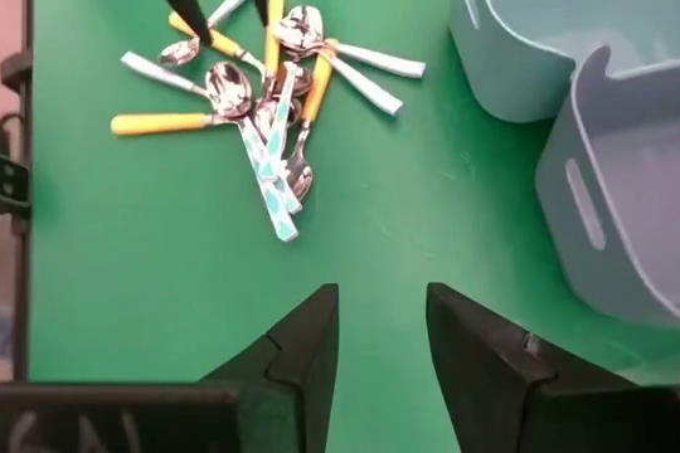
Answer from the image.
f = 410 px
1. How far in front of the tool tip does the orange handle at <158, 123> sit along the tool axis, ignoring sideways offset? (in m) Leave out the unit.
0.306
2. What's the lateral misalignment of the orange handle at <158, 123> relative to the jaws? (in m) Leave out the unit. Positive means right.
-0.190
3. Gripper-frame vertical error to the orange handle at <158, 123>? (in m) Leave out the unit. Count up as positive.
+0.015
